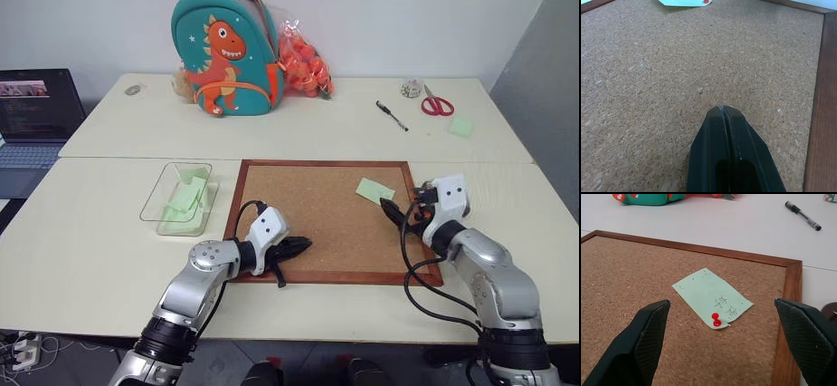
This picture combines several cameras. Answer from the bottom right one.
Operator: which of the red pushpin seen at 716,319 and the spot at pixel 669,377 does the camera see from farther away
Robot: the red pushpin seen at 716,319
Operator: Depth check: is the spot at pixel 684,350 in front of the spot at pixel 732,284 from the camera's point of view? Return a boolean.
Robot: true
Operator: Give an estimate of the distance between the red pushpin seen at 716,319 and the spot at pixel 744,351.
Robot: 38mm
